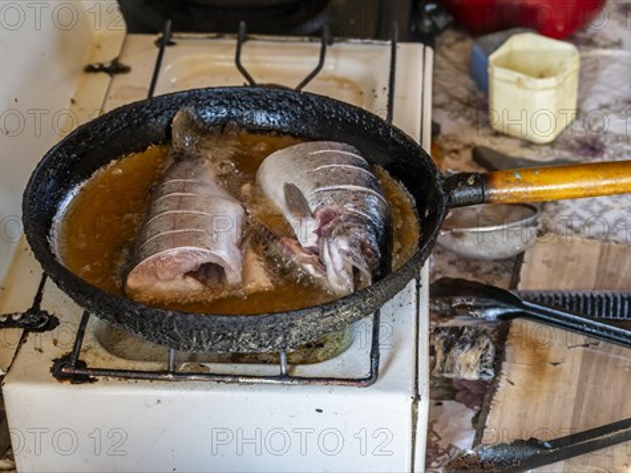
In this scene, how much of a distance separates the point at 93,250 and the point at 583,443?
2.17 ft

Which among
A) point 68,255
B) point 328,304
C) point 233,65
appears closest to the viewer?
point 328,304

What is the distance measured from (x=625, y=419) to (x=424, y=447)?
29 cm

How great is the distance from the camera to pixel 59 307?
1.23 meters

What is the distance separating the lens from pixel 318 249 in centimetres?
112

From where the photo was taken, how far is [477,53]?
5.73ft

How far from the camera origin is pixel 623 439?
3.90 ft

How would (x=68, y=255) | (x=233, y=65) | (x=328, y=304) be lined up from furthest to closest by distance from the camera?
(x=233, y=65) → (x=68, y=255) → (x=328, y=304)

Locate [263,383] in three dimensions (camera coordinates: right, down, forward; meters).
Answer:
(-0.06, 0.17, 1.10)

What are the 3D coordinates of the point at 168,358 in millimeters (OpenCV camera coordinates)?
(-180, 148, 1154)

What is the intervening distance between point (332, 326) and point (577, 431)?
0.41m

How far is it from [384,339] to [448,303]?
180mm

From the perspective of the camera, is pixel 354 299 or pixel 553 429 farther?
pixel 553 429

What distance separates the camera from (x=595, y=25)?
1.94m

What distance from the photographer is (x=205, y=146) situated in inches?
51.0

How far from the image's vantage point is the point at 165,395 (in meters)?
1.11

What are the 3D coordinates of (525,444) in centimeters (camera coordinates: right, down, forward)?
(27, 26, 119)

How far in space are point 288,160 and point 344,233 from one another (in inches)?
6.6

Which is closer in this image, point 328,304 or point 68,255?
point 328,304

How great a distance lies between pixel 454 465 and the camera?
123 cm

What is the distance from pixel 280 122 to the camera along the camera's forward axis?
1336 mm

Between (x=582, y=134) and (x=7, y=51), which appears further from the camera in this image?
(x=582, y=134)

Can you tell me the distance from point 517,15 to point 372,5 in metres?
0.32
